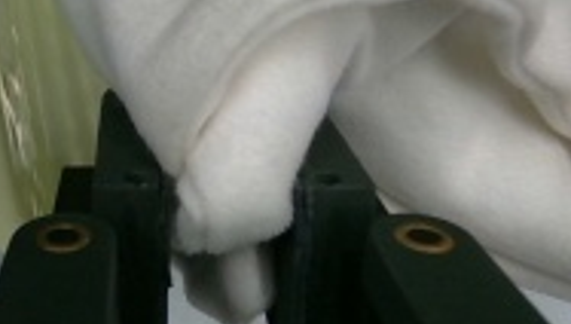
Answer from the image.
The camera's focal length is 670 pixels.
Let me know the depth of point 267,74. A rough figure will do. Tell me briefly.
Answer: Looks like 8 cm.
please estimate depth for point 25,279
A rough figure will do. Tell me briefly.
Answer: Roughly 6 cm.
How far is it from point 267,74 over to point 429,194? A rough figure will do. Tell me briefly.
Answer: Estimated: 3 cm.
What's the camera's distance to point 261,194? A rough figure will do. Tell me briefly.
Answer: It's about 8 cm away.
